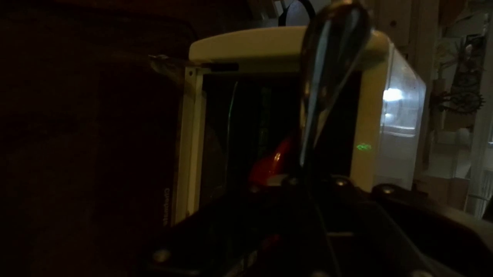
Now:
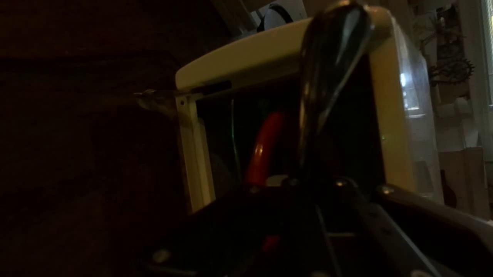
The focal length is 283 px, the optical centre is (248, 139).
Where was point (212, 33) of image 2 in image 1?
[234, 12]
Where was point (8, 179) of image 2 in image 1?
[24, 106]
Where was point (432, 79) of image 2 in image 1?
[440, 104]
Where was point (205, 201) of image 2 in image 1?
[191, 166]
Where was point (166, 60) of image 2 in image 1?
[185, 30]
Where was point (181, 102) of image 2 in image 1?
[190, 73]
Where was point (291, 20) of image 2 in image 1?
[314, 14]
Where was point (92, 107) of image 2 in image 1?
[108, 59]
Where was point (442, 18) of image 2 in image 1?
[470, 45]
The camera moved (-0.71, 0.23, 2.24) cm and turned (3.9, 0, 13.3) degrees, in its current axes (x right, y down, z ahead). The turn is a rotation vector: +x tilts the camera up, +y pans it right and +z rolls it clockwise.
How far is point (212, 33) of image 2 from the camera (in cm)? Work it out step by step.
Same point in image 1: (234, 12)
Lens distortion: small
With the camera's turn undone = (234, 12) rotated by (-3.9, 0, -13.3) degrees = (208, 41)
Shift in y = 41 - 33 = 8 px, too small to triangulate
Depth: about 34.3 cm
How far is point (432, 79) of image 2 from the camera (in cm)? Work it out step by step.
Same point in image 1: (440, 104)
Lens distortion: small
With the camera's turn undone = (440, 104) rotated by (-3.9, 0, -13.3) degrees = (427, 81)
Shift in x = 427 - 432 = -5 px, too small to triangulate
Depth: about 150.2 cm
